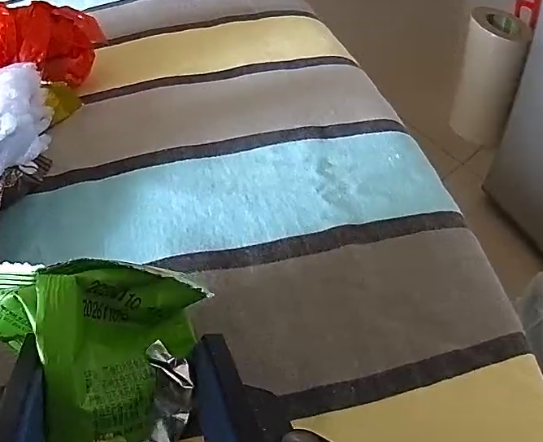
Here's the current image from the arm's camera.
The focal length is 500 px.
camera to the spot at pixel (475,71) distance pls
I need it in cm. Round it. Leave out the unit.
87
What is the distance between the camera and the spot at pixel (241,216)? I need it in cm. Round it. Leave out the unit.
17
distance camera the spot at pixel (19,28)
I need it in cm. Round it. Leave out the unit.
18
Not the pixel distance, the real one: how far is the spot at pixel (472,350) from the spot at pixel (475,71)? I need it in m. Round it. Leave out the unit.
0.87
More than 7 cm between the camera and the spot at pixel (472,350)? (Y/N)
Y
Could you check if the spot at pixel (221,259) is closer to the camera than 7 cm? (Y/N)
N
